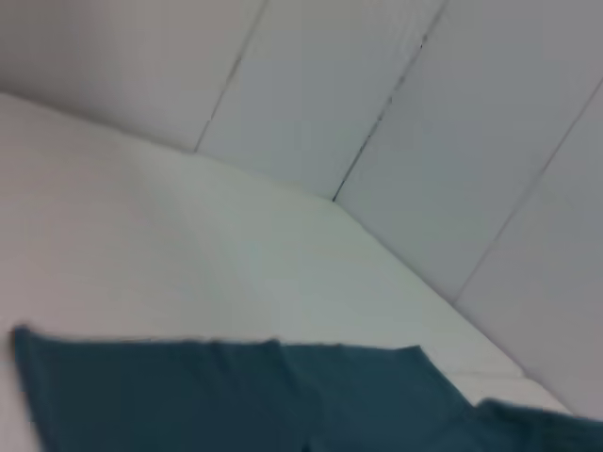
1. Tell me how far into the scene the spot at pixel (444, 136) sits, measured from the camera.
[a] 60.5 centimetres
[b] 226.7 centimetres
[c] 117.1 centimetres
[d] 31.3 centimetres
[c]
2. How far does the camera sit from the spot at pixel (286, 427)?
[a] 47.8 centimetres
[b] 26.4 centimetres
[a]
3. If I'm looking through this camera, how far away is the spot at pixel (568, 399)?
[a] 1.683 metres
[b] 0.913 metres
[b]
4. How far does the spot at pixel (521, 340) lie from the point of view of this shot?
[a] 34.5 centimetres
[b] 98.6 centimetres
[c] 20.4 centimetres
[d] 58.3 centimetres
[b]
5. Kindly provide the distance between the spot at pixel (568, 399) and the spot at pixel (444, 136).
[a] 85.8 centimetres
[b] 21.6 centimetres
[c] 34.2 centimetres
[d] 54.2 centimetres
[d]
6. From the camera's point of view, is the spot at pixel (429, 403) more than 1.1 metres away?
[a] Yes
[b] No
[b]
